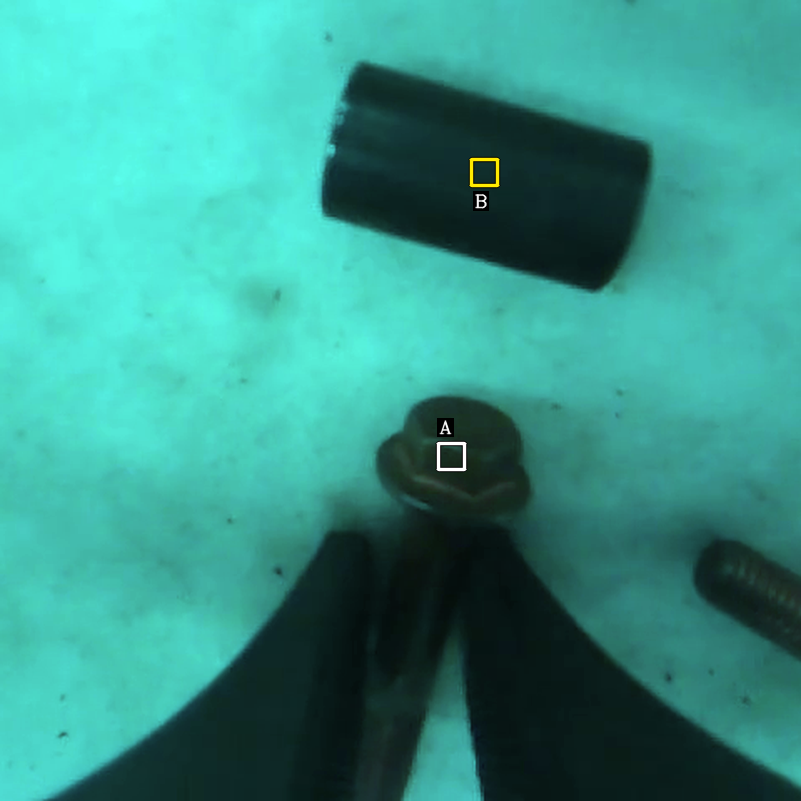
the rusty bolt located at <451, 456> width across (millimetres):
19
